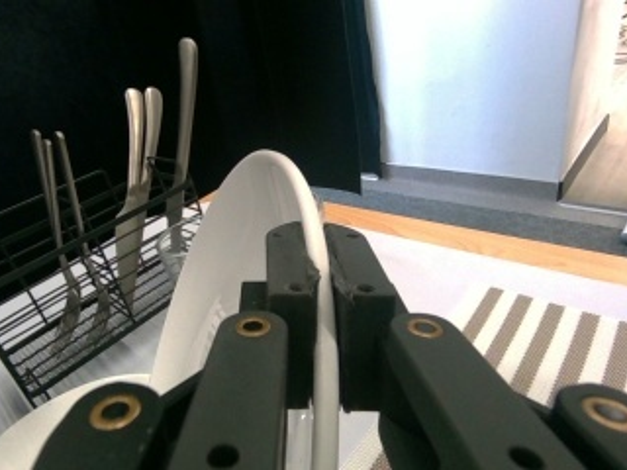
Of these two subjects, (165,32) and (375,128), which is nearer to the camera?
(165,32)

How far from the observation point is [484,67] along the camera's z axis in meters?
1.633

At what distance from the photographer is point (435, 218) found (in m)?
1.760

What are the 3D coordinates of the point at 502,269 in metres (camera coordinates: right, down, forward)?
(0.171, 0.031, 0.404)

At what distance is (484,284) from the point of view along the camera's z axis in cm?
39.1

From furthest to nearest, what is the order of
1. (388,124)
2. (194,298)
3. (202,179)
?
1. (388,124)
2. (202,179)
3. (194,298)

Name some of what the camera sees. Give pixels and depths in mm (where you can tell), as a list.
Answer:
- white plate [228, 265]: 224 mm
- black wire cutlery basket [57, 265]

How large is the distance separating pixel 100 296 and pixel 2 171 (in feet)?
3.045

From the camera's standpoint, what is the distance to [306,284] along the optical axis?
83 mm

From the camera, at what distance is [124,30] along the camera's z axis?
1.179 meters

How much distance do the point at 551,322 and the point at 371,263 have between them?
309 mm

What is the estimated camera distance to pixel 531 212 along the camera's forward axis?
166.9 cm

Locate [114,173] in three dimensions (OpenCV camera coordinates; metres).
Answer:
(-0.614, -0.191, 1.259)

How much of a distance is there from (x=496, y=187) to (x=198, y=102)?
1.233 meters

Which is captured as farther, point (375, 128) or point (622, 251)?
point (375, 128)

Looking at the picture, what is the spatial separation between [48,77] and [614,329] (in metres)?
1.266

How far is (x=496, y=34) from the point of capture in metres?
1.554

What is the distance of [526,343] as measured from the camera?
32.8 centimetres
